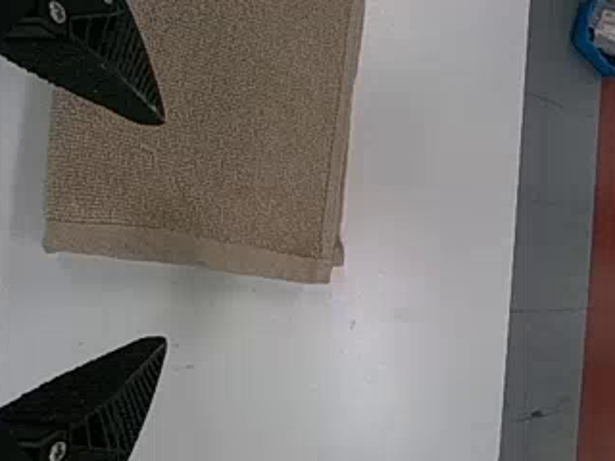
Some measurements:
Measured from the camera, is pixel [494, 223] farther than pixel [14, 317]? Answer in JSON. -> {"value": true}
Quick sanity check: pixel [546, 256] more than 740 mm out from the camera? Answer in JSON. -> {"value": true}
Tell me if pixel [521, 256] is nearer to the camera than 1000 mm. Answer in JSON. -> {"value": false}
